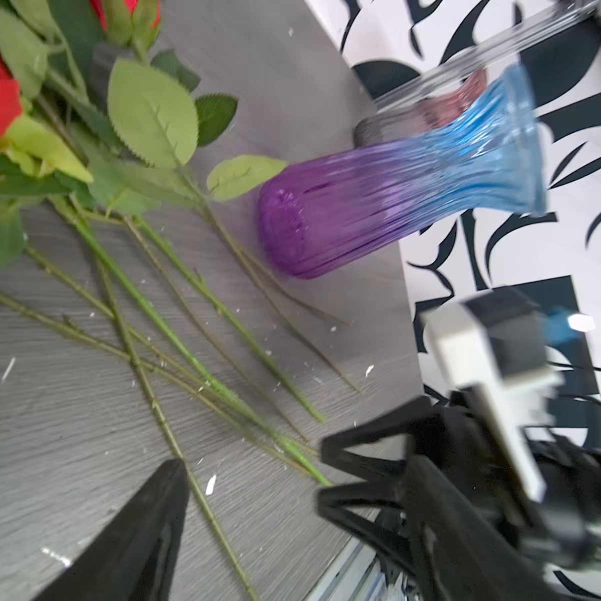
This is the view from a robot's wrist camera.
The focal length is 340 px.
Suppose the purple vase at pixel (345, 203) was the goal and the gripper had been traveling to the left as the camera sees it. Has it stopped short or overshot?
overshot

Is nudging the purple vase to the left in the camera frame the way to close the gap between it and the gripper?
yes

